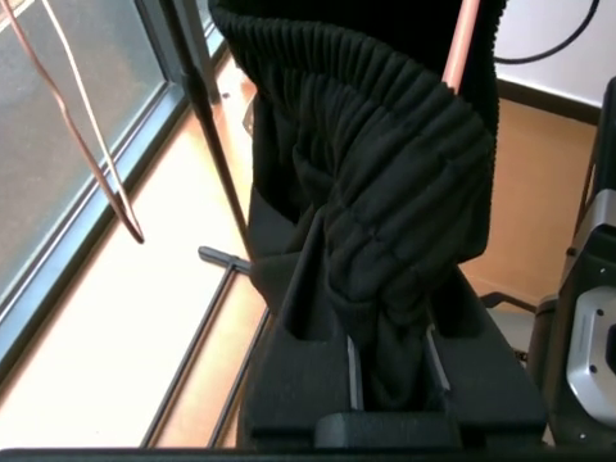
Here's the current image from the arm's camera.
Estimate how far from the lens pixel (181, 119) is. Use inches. about 61.8 in
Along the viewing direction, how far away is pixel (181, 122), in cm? about 156.3 cm
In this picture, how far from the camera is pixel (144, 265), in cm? about 132.6 cm
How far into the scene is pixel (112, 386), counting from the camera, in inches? about 46.6 in
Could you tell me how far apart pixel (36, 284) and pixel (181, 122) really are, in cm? about 71.1 cm
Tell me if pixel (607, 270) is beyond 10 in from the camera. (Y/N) Y
